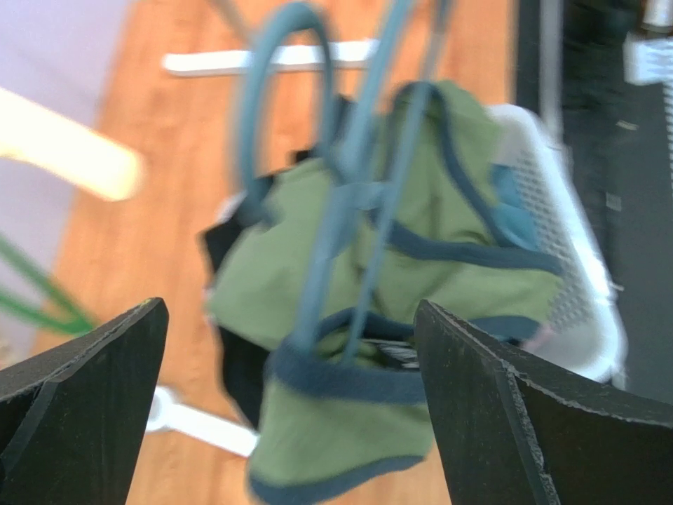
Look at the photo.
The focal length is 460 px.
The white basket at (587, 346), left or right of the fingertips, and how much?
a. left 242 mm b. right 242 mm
b

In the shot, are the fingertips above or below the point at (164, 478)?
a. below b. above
b

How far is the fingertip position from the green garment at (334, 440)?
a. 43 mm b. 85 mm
b

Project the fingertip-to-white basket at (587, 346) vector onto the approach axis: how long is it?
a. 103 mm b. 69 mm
a

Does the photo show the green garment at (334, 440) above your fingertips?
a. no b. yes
a

